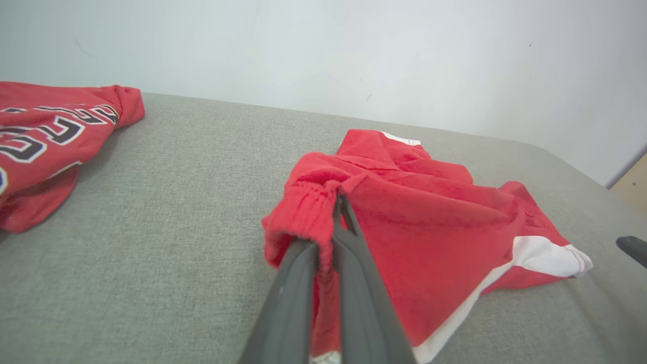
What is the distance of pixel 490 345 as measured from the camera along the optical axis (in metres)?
0.17

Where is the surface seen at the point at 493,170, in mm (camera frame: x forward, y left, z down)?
(381, -271, -37)

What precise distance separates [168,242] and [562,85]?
1.01m

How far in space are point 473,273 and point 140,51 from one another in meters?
0.64

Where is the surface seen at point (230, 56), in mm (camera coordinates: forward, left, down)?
(492, 190, -282)

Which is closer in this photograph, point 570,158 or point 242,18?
point 242,18

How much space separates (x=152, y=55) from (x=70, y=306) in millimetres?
510

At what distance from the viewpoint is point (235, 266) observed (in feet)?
0.56

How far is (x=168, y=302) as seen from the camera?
14.7 cm

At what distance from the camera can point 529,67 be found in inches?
24.46

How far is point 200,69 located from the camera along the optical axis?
49.5 cm

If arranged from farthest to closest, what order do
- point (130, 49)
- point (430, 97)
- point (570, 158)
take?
point (570, 158), point (430, 97), point (130, 49)

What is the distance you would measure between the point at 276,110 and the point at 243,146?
0.472 feet

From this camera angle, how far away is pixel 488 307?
0.19m

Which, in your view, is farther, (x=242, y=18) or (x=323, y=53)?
(x=323, y=53)

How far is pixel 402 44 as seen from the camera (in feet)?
1.76

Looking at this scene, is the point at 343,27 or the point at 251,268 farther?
the point at 343,27

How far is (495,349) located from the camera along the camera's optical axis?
0.17 metres

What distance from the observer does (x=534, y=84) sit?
654 millimetres

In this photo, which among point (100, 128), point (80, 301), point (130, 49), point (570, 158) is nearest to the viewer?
point (80, 301)

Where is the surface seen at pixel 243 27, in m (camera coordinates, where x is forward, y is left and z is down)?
(0.467, 0.155, -0.326)

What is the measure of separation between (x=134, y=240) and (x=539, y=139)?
1.07m

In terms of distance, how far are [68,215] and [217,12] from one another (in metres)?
0.45
